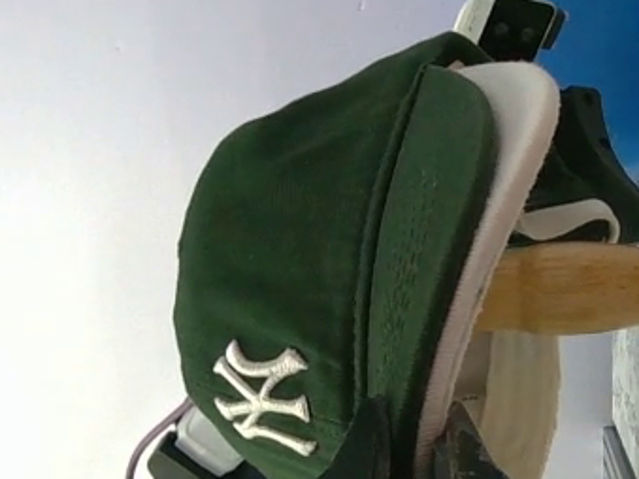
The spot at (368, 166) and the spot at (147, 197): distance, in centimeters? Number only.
85.0
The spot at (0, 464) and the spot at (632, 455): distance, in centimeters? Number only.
89.7
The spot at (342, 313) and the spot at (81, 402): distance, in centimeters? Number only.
98.3
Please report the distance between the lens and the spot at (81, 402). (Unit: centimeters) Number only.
107.0
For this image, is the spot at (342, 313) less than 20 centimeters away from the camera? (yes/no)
yes
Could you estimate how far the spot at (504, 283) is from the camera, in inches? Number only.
8.7
